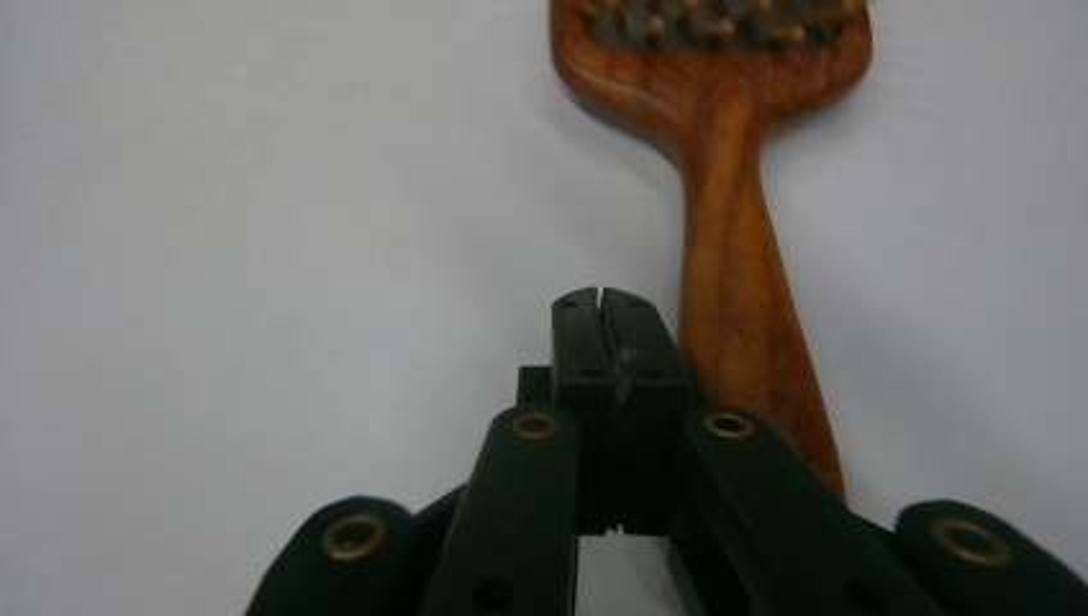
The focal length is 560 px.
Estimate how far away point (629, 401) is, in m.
0.076
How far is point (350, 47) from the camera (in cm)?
16.3
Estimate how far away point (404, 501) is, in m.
0.111
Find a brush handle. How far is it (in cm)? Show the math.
Pixel: (742, 340)
Opposite edges: (682, 317), (790, 293)
Apparent size = sqrt((790 - 682)**2 + (317 - 293)**2) = 111 px
Real size ~ 2.2 cm
Depth = focal length * real size / apparent size = 560 * 2.2 / 111 = 11.1 cm
